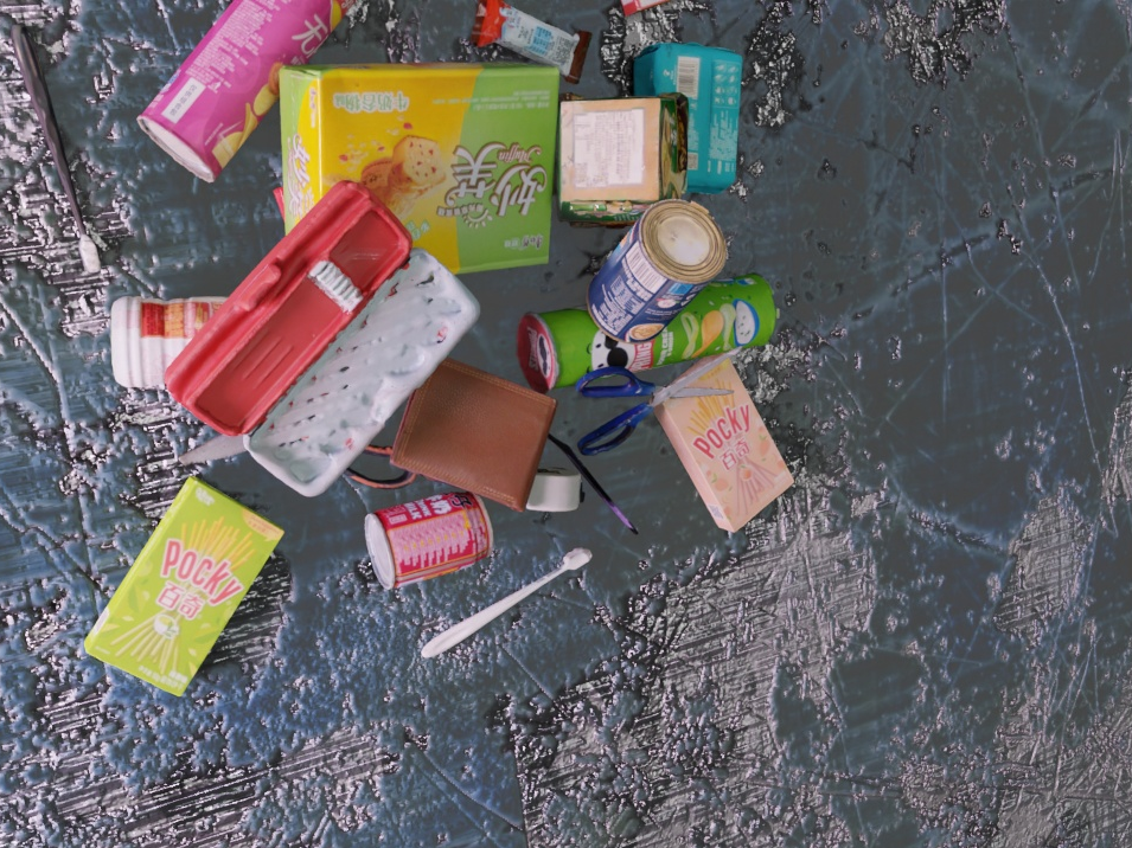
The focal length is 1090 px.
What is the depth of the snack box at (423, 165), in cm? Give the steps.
Edges: (281, 167), (555, 167)
Physical size ≈ 21.1 cm
Size in the image = 555 − 281 = 274 px
Distance from the camera = focal length × physical size ÷ size in the image = 1090 × 21.1 ÷ 274 = 83.9 cm
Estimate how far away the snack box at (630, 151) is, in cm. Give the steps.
Edges: (623, 97), (623, 225)
Physical size ≈ 10.5 cm
Size in the image = 225 − 97 = 128 px
Distance from the camera = focal length × physical size ÷ size in the image = 1090 × 10.5 ÷ 128 = 89.4 cm
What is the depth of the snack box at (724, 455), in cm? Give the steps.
Edges: (686, 371), (762, 510)
Physical size ≈ 15.1 cm
Size in the image = √((762 − 686)² + (510 − 371)²) = 158 px
Distance from the camera = focal length × physical size ÷ size in the image = 1090 × 15.1 ÷ 158 = 104.2 cm
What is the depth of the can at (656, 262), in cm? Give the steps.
Edges: (710, 214), (598, 326)
Physical size ≈ 12.8 cm
Size in the image = √((710 − 598)² + (326 − 214)²) = 158 px
Distance from the camera = focal length × physical size ÷ size in the image = 1090 × 12.8 ÷ 158 = 88.3 cm
